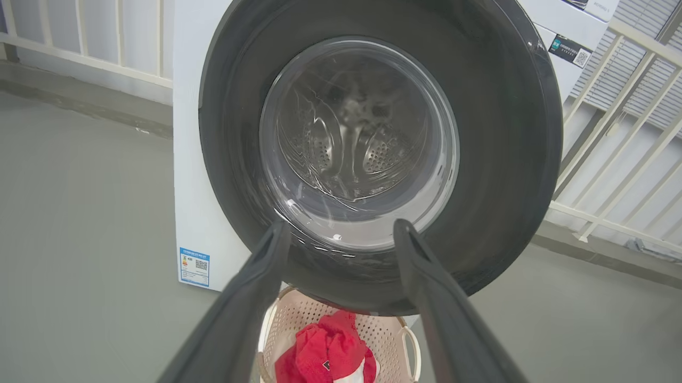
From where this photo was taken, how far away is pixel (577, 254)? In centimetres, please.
147.6 cm
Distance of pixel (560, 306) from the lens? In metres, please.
1.037 m
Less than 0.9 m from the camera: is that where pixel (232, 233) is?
Yes
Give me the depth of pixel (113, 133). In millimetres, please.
1170 mm
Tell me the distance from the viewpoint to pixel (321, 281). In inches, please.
17.4 in
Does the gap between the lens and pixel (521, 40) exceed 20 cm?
Yes
